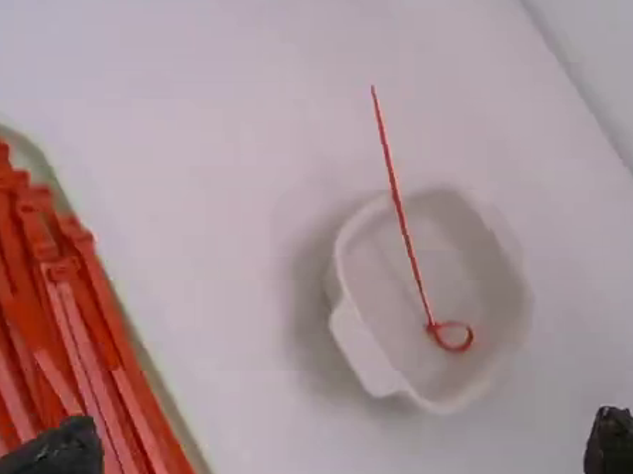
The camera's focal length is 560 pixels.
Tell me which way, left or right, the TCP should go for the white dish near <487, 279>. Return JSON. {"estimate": "right"}
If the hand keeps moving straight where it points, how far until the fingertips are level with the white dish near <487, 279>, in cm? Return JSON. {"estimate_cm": 33}
